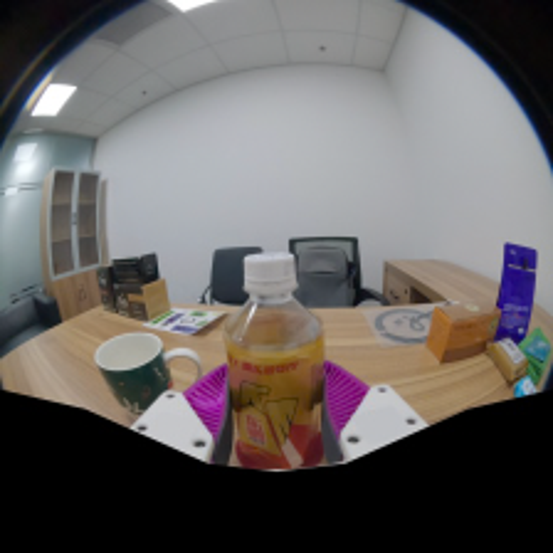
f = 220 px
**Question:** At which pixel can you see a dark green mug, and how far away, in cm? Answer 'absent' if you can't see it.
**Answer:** column 141, row 371, 16 cm

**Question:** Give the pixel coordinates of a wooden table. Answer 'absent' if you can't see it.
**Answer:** column 371, row 341

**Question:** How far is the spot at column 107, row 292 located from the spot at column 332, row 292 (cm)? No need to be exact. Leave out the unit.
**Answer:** 99

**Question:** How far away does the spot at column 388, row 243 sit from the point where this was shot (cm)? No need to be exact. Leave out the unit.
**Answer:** 147

